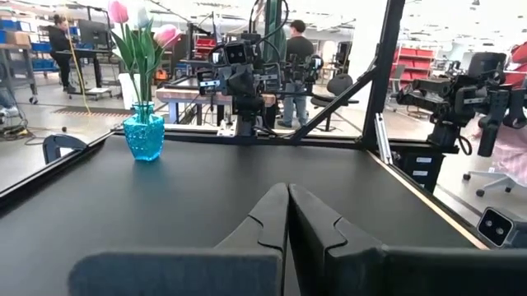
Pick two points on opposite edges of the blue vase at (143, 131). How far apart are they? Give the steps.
True size ≈ 8.1 cm
Endpoints: (125, 133), (163, 130)
Size in pixels = sqrt((163 - 125)^2 + (133 - 130)^2) = 38 px
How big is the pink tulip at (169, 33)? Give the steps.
True size ≈ 4.4 cm
Endpoints: (159, 45), (175, 27)
Size in pixels = sqrt((175 - 159)^2 + (45 - 27)^2) = 24 px
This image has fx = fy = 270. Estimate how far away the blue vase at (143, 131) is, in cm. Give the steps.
Distance from the camera = focal length * true size / size in pixels = 270 * 8.1 / 38 = 57.6 cm
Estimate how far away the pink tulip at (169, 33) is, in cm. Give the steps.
Distance from the camera = focal length * true size / size in pixels = 270 * 4.4 / 24 = 49.5 cm
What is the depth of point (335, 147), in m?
0.780
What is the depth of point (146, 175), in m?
0.549
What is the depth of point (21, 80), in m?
4.122
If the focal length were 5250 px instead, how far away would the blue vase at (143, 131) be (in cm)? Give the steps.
Distance from the camera = focal length * true size / size in pixels = 5250 * 8.1 / 38 = 1119.1 cm
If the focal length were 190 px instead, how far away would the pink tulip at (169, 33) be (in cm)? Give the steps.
Distance from the camera = focal length * true size / size in pixels = 190 * 4.4 / 24 = 34.8 cm
